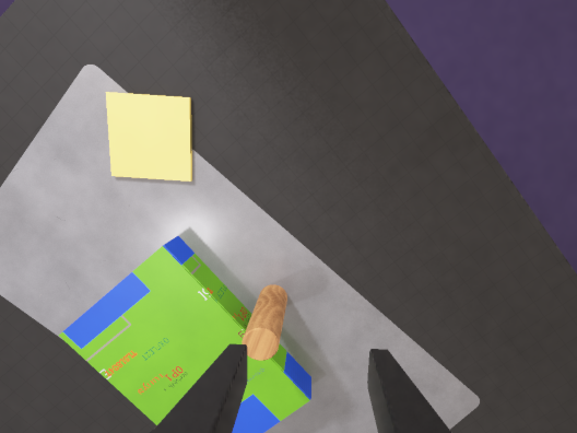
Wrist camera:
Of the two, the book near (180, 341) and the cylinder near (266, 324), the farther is the book.
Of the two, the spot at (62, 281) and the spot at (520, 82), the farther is the spot at (520, 82).
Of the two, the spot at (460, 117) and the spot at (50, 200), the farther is the spot at (50, 200).
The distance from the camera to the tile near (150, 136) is 30.3cm.
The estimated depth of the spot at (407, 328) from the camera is 32.5cm.
